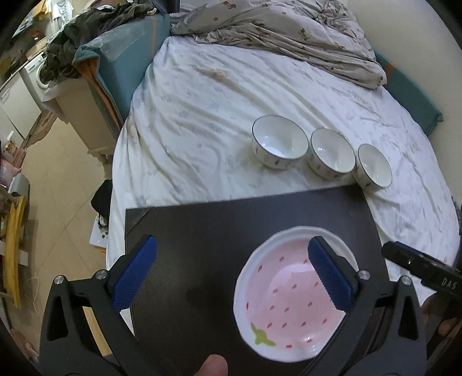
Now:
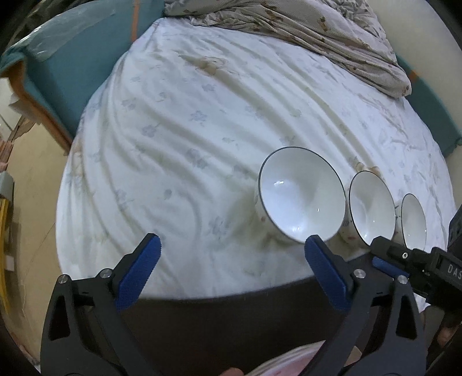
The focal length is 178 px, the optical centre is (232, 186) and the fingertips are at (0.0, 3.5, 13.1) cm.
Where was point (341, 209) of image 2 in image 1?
[305, 146]
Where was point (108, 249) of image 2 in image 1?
[159, 177]
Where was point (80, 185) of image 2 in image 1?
[138, 143]
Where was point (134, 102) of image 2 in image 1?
[170, 97]
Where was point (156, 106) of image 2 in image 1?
[186, 100]
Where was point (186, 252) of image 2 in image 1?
[212, 174]
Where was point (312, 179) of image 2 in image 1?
[289, 137]
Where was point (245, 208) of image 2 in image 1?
[247, 152]
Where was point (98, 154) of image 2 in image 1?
[148, 127]
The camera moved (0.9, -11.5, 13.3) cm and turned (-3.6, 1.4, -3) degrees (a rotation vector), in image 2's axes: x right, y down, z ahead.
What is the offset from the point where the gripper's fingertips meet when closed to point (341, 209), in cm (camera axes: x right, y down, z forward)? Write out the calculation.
Match in image 1: (305, 146)
Lens distortion: too large to triangulate
Depth by eye ~ 18.0 cm
Right of the camera ~ 12.9 cm
Down from the camera ~ 2.7 cm
Offset = (right, down, depth) - fingertips = (12.9, 2.7, 18.0) - (0.0, 3.5, 13.1) = (12.9, -0.8, 4.9) cm
Between the fingers? no
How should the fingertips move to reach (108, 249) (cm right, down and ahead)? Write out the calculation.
Match in image 1: (159, 177)
Lens distortion: too large to triangulate
Depth by eye ~ 16.3 cm
Right of the camera ~ -14.6 cm
Down from the camera ~ 7.5 cm
Offset = (right, down, depth) - fingertips = (-14.6, 7.5, 16.3) - (0.0, 3.5, 13.1) = (-14.6, 4.0, 3.2) cm
Between the fingers? no
